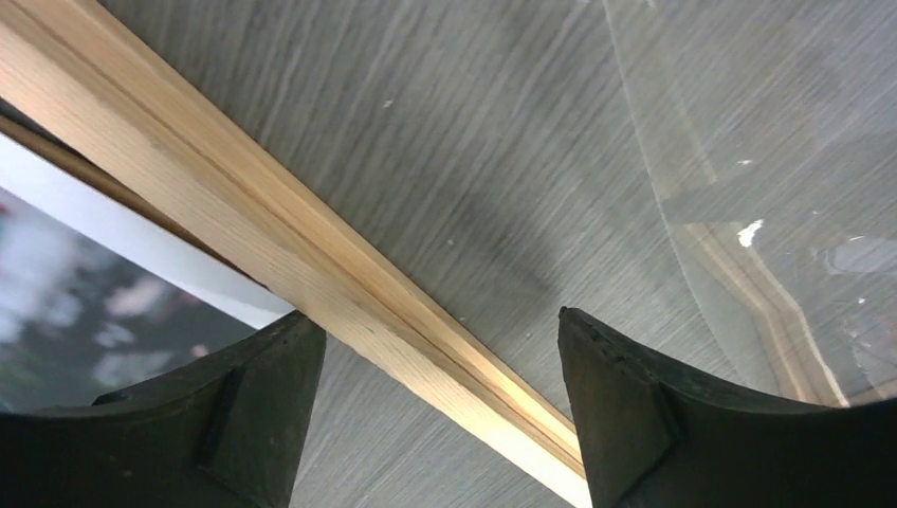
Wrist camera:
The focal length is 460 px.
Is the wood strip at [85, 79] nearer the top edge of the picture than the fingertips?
yes
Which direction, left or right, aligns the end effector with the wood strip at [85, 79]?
left
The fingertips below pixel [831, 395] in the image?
no
